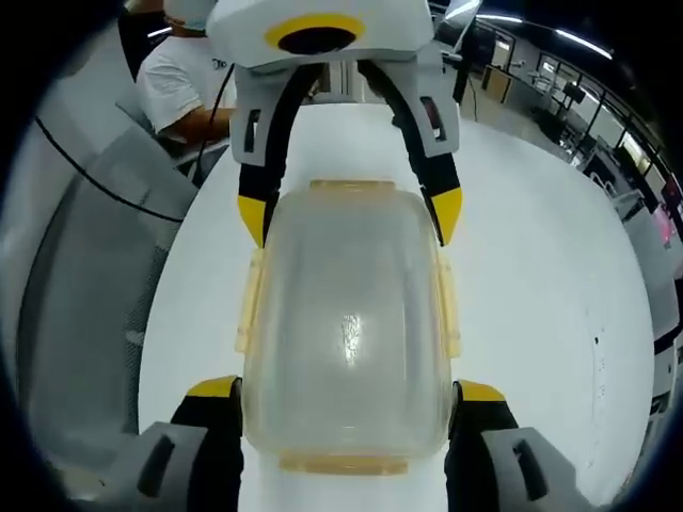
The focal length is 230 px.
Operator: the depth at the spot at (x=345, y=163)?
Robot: I'd say 27.8 cm.
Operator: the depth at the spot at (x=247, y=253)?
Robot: I'd say 21.8 cm.
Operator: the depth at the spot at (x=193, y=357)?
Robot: I'd say 16.9 cm.
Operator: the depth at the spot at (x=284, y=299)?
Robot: I'd say 16.0 cm.
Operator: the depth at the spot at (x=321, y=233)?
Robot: I'd say 18.2 cm.
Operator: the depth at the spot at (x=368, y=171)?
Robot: I'd say 26.9 cm.
